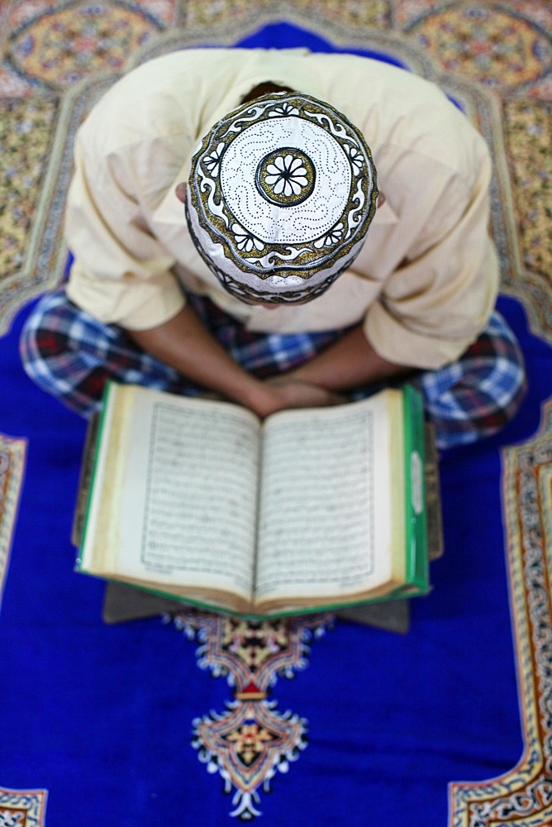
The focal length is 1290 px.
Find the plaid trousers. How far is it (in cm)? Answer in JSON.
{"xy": [120, 360], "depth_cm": 170.1}
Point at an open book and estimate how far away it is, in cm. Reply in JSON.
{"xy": [258, 502], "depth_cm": 161.5}
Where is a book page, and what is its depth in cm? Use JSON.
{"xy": [190, 494], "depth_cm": 158.0}
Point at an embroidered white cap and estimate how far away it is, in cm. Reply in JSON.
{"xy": [280, 197], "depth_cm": 119.6}
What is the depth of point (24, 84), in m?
2.15
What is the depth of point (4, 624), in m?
1.67
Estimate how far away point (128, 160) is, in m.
1.39
